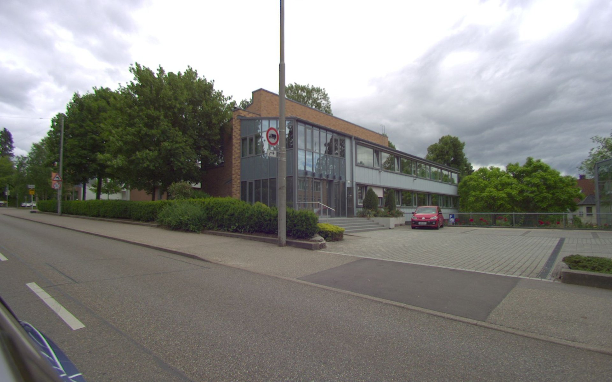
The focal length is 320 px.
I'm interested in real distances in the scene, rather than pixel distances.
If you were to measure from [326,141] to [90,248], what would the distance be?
47.1 ft

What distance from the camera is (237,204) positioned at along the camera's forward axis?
520 inches

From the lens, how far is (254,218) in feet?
40.0

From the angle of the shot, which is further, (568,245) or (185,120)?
(185,120)

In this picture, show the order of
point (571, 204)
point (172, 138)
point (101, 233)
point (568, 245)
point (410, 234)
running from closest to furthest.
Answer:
point (568, 245)
point (101, 233)
point (410, 234)
point (172, 138)
point (571, 204)

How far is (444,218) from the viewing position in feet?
76.0

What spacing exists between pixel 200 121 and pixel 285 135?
57.4ft

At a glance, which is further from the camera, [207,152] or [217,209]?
[207,152]

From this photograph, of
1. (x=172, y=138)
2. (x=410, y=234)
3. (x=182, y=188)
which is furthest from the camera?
(x=172, y=138)

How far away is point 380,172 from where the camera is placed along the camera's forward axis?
2578 cm

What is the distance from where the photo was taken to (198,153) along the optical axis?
22.6 m

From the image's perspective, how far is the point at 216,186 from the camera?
26.4 metres

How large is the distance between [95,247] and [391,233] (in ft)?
41.9

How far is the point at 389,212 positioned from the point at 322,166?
7.12m

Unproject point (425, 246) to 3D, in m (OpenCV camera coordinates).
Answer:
(4.29, 1.90, 10.99)

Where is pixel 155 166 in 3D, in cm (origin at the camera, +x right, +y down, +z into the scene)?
(-969, -152, 2117)

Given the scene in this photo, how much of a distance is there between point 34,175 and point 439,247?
62236 millimetres

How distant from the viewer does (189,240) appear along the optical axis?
11207 mm

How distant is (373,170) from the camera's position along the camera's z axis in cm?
2487

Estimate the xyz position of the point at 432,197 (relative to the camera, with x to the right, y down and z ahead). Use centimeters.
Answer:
(1409, 78, 3418)

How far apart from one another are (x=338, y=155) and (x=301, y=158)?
3.76 m

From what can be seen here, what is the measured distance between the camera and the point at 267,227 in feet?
38.6

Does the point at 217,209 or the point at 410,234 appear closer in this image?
the point at 217,209
